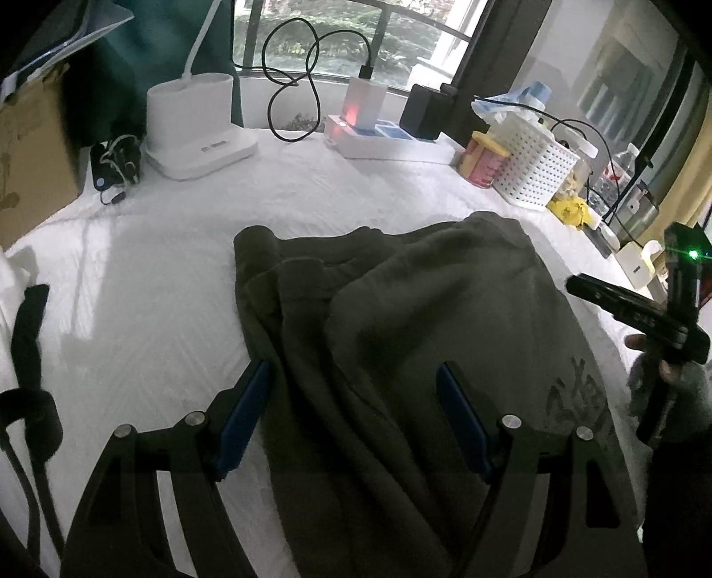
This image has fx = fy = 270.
Question: I want to know how far the surface at x=334, y=203 is from the camera. A rough figure will do.
Answer: About 8 inches

Question: Work out how far the dark olive-green fabric garment @ x=401, y=338 is from the camera's viewpoint. A rough figure will do.
Answer: About 5 inches

Question: I need to know: is the white power strip @ x=383, y=142 over 8 inches from the camera? Return a boolean.
Answer: True

